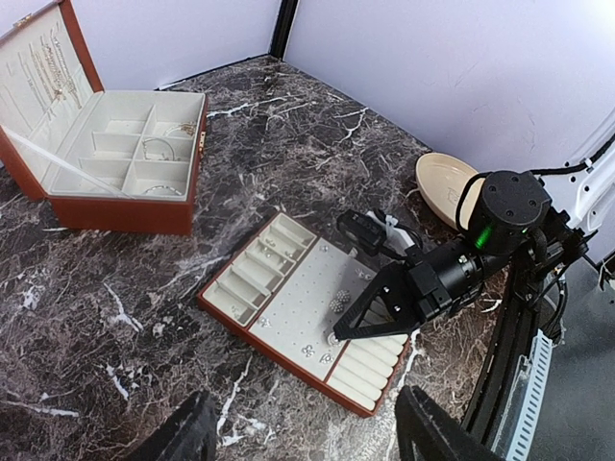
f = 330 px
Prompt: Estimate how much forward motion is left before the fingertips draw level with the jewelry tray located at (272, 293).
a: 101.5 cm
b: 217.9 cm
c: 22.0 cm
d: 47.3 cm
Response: c

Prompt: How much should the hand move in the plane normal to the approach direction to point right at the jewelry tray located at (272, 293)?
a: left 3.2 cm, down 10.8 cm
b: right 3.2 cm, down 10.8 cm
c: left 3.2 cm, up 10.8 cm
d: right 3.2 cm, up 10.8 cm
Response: a

